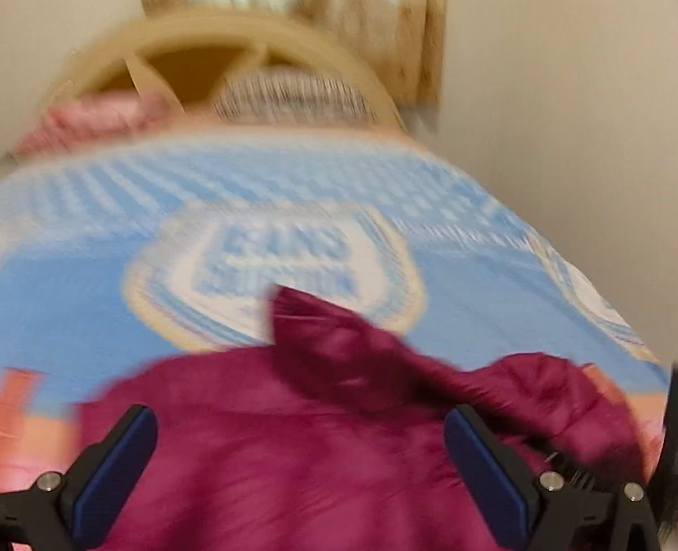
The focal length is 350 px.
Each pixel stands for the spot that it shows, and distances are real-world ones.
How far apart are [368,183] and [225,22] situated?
116.8cm

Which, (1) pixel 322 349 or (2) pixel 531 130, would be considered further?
(2) pixel 531 130

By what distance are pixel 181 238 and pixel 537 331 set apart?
45.0cm

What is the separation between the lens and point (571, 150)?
1.22 m

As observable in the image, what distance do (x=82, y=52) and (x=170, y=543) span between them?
73.47 inches

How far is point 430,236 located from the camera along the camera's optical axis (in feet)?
1.64

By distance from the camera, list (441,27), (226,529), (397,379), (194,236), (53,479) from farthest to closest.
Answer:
(441,27)
(194,236)
(397,379)
(226,529)
(53,479)

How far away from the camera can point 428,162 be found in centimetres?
87.7

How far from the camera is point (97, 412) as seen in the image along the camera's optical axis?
0.16 meters

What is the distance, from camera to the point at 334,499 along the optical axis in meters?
0.17

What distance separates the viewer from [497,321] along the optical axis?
14.00 inches

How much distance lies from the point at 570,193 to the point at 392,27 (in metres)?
1.09

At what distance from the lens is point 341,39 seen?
52.15 inches

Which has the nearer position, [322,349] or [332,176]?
[322,349]

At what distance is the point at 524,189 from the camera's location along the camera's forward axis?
1577mm

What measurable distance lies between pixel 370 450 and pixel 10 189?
0.98 metres

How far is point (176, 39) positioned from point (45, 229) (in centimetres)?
124.3

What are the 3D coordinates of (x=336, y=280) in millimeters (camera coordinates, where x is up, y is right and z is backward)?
(-5, -3, -376)

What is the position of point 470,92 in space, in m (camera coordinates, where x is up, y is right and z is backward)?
(0.970, 0.717, -1.556)

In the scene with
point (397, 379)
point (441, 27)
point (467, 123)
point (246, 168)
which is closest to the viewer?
point (397, 379)

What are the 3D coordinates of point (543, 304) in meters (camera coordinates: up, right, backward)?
(-0.031, 0.272, -0.399)

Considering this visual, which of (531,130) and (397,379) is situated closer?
(397,379)

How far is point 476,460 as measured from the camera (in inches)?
3.29
